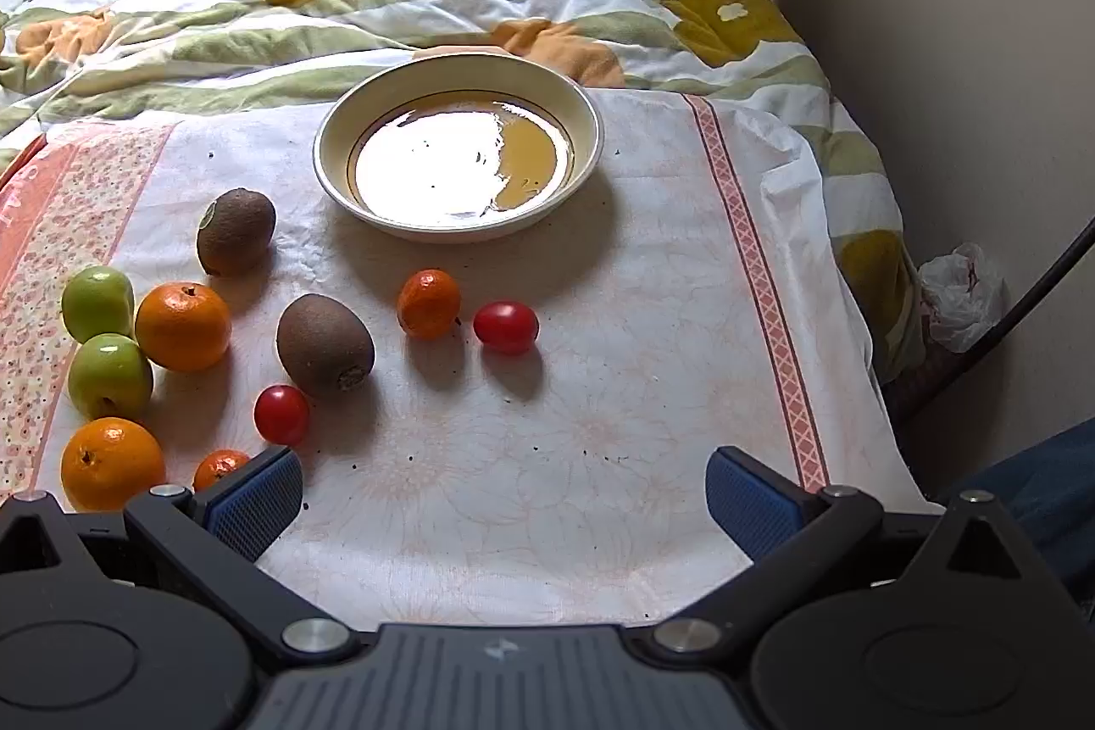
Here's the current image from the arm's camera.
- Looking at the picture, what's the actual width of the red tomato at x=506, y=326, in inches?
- About 1.4 in across.
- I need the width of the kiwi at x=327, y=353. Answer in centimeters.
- The kiwi at x=327, y=353: about 4.7 cm.
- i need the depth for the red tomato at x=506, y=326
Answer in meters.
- Around 0.334 m.
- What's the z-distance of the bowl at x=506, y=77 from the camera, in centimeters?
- Maybe 47.2 cm.
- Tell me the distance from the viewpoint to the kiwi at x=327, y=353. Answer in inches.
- Roughly 12.4 in from the viewpoint.
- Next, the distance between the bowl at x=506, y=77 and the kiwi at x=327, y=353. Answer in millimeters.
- Best guess: 272 mm.
